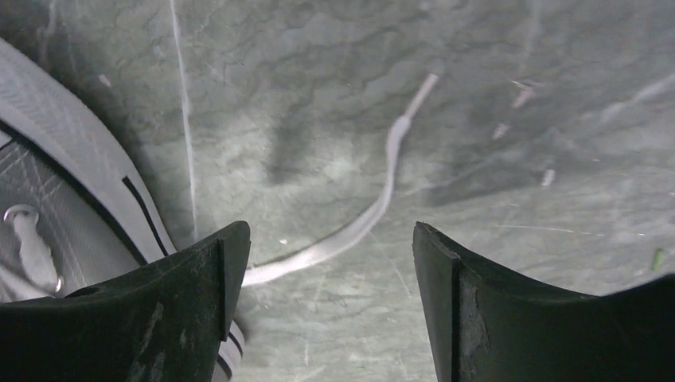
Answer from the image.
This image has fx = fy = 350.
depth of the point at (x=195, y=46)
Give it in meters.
0.128 meters or so.
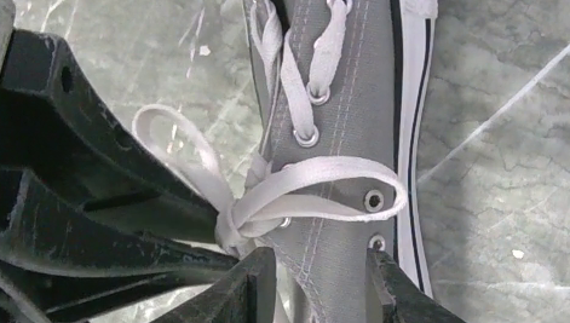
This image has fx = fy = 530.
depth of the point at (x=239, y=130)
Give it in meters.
0.298 meters or so.
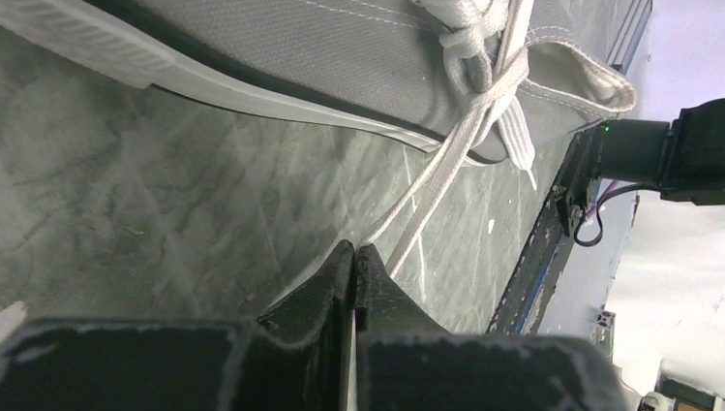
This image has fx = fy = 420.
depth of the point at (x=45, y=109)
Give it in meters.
0.085 meters or so.
